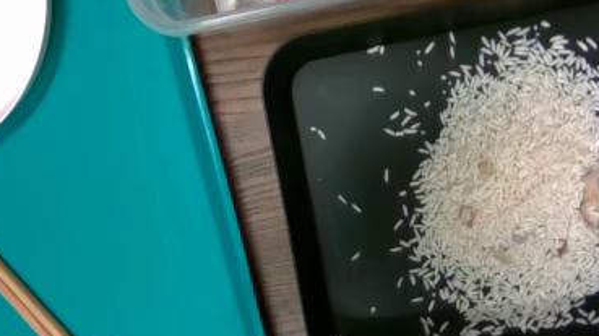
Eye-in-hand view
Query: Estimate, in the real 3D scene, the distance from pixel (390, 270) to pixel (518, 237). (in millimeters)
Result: Approximately 68 mm
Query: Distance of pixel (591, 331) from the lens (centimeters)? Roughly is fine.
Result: Approximately 29 cm
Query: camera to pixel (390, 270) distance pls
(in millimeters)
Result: Approximately 296 mm
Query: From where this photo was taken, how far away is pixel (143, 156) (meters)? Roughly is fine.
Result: Approximately 0.30 m
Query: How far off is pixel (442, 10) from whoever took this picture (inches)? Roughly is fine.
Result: Approximately 11 in
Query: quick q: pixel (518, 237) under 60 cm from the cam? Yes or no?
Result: Yes
